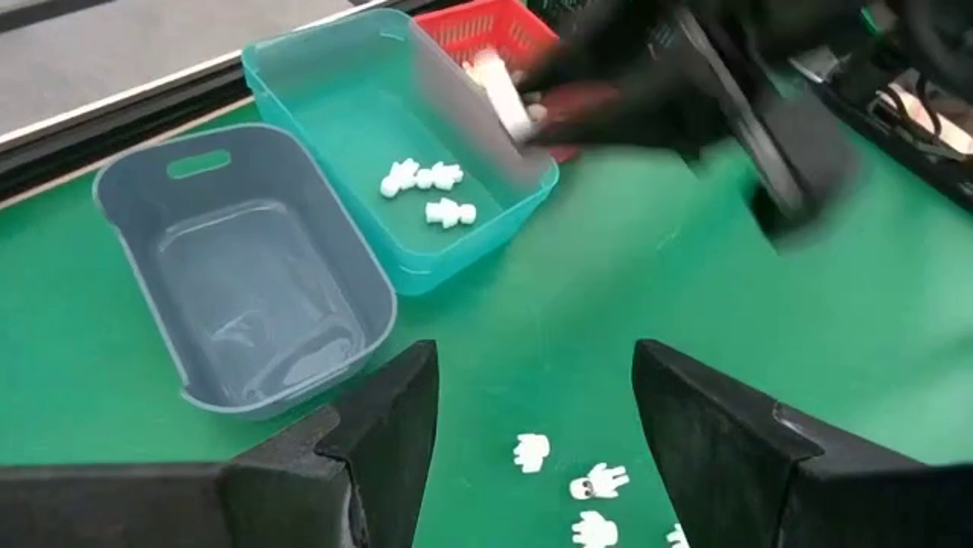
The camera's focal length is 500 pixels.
The vertical direction in the picture that takes the grey bin located at (242, 289) to the teal bin located at (399, 152) is up.
from the camera's view, the grey bin located at (242, 289) is, relative to the teal bin located at (399, 152), on the left.
